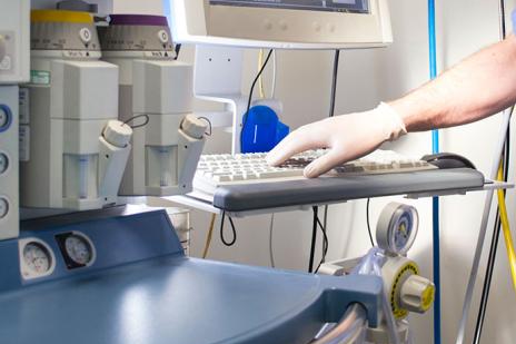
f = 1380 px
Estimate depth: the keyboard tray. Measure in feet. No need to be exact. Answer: 7
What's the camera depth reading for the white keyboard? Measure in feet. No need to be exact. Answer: 7
